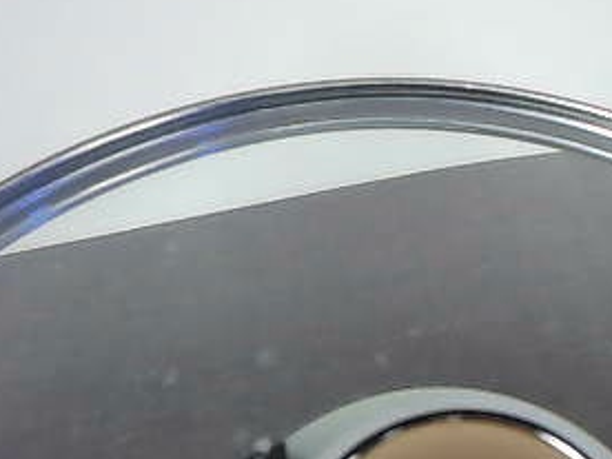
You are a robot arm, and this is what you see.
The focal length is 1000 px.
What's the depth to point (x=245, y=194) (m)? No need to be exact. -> 0.87 meters
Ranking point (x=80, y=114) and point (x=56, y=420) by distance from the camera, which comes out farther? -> point (x=80, y=114)
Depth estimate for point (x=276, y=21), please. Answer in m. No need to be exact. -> 0.78 meters
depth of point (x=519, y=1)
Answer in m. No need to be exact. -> 0.78 meters
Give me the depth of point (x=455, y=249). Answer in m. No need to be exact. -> 0.76 meters
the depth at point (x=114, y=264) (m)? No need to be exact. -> 0.84 meters
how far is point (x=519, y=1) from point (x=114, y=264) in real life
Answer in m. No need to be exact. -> 0.38 meters
